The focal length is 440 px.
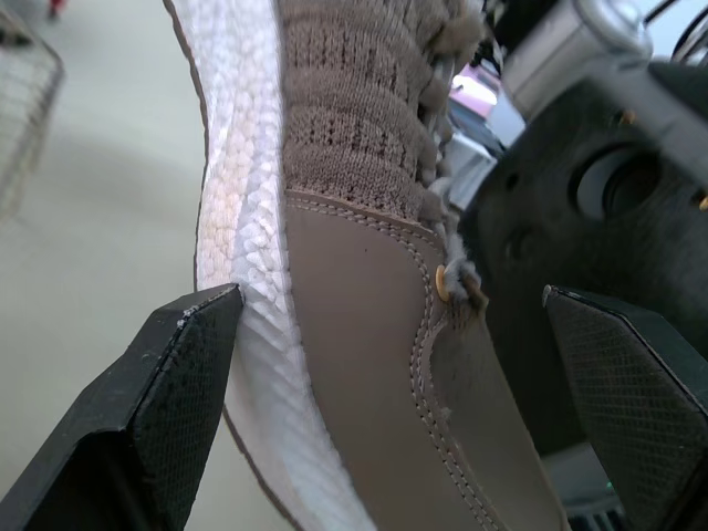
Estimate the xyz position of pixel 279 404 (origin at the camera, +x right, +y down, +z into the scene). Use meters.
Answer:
(-0.017, 0.031, 0.094)

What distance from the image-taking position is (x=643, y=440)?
0.068 m

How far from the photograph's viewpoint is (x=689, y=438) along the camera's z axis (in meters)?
0.059

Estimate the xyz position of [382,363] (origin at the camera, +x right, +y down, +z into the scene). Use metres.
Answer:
(0.005, 0.022, 0.095)

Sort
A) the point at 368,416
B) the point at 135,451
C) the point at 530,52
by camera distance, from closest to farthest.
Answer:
the point at 135,451, the point at 368,416, the point at 530,52

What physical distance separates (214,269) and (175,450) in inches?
1.94

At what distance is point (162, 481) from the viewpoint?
6.3 cm

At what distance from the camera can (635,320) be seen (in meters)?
0.074

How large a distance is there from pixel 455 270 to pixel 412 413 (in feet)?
0.114

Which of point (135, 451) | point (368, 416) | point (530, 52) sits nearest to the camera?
point (135, 451)

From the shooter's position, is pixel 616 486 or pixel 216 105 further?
pixel 216 105

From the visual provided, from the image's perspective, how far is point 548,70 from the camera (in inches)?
12.00

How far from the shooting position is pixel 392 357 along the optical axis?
95mm

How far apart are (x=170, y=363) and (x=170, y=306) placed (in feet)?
0.053

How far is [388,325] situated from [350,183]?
0.113 ft

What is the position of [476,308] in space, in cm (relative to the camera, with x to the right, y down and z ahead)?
(3.0, 1.2, 11.1)

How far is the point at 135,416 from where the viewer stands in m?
0.057

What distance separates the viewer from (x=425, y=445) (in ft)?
0.303

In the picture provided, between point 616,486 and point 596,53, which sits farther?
point 596,53

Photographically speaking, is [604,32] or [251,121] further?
[604,32]

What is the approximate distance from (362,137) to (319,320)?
1.78 inches

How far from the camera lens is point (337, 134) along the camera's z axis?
10.5 centimetres

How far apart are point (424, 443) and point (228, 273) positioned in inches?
2.28
